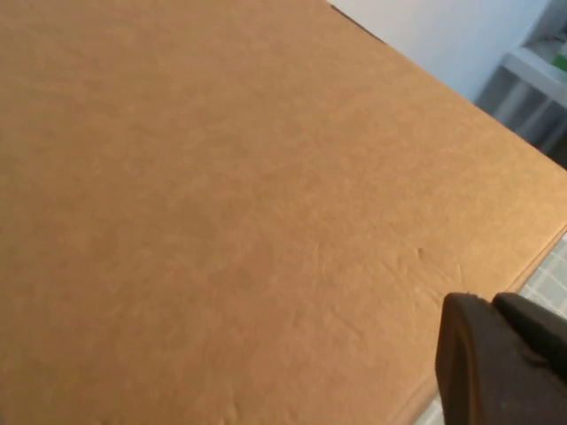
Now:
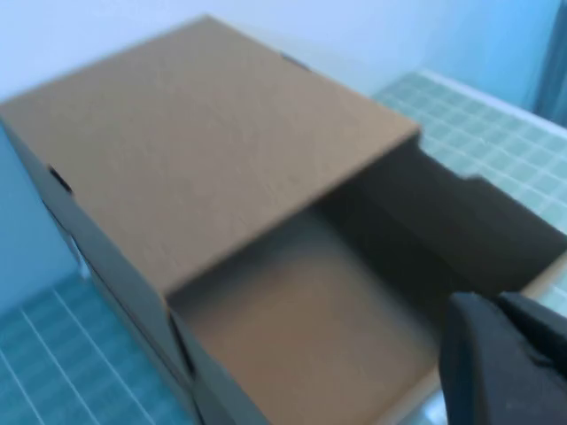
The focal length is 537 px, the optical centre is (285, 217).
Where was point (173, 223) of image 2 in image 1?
[164, 380]
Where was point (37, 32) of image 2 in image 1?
out of view
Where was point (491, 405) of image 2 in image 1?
on the gripper
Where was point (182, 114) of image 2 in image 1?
[153, 81]
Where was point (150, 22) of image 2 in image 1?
out of view
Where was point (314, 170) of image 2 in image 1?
[456, 265]
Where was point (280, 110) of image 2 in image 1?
[349, 121]
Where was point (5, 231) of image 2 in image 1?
out of view
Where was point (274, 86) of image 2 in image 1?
[326, 73]
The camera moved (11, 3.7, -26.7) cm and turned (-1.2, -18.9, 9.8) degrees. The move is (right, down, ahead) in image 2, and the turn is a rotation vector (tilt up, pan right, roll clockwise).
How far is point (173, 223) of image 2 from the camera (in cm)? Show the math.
Match in image 1: (164, 380)
Lens distortion: small
Without the rotation = (164, 380) rotated by (1.2, 18.9, -9.8) degrees = (371, 369)
Disparity in x = 371 - 173 = 198 px
Pixels from centre = 371 - 285 = 86 px
Depth = (focal length * move right - pixels from centre * move ahead) / disparity = (537 * 11 - 86 * (-26.7)) / 198 = (5907 - (-2296.2)) / 198 = 8203.2 / 198 = 41.4 cm
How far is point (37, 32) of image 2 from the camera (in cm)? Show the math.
Match in image 1: out of view, so can't triangulate
Estimated depth: about 53.7 cm
